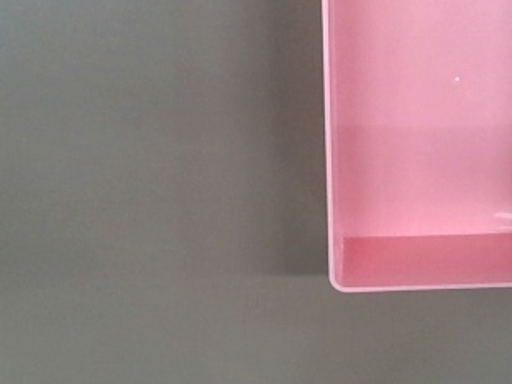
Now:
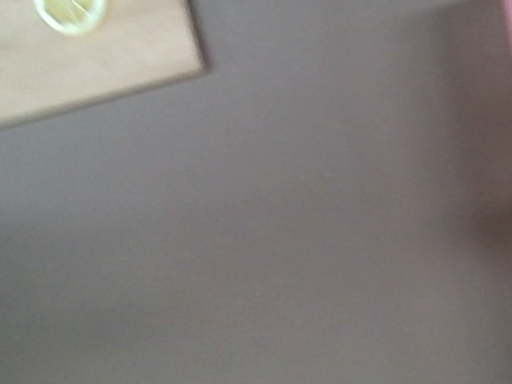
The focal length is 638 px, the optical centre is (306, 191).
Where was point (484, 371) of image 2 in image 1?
[258, 256]
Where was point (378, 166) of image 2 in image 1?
[194, 50]
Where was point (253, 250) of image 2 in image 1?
[68, 105]
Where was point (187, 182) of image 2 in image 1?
[15, 28]
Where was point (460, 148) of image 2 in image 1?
[269, 49]
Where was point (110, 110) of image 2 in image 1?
out of view
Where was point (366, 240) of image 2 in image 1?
[173, 116]
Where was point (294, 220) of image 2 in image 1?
[110, 85]
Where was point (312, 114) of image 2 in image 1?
out of view
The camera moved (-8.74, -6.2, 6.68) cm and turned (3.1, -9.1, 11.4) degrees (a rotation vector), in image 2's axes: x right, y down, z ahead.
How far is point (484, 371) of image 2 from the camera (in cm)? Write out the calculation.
Match in image 1: (258, 256)
Lens distortion: small
With the camera's turn undone = (258, 256) rotated by (-3.1, 9.1, -11.4) degrees = (376, 289)
Parallax in x = 376 - 484 = -108 px
Pixels from centre = 376 - 306 = 70 px
Depth = (focal length * move right - pixels from centre * move ahead) / parallax = (638 * (-8.74) - 70 * 6.68) / (-108) = (-5576.12 - 467.6) / (-108) = -6043.72 / (-108) = 56.0 cm
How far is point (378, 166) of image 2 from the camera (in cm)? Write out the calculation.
Match in image 1: (194, 50)
Lens distortion: small
With the camera's turn undone = (194, 50) rotated by (-3.1, 9.1, -11.4) degrees = (275, 102)
Parallax in x = 275 - 378 = -103 px
Pixels from centre = 275 - 306 = -31 px
Depth = (focal length * move right - pixels from centre * move ahead) / parallax = (638 * (-8.74) - (-31) * 6.68) / (-103) = (-5576.12 - (-207.08)) / (-103) = -5369.04 / (-103) = 52.1 cm
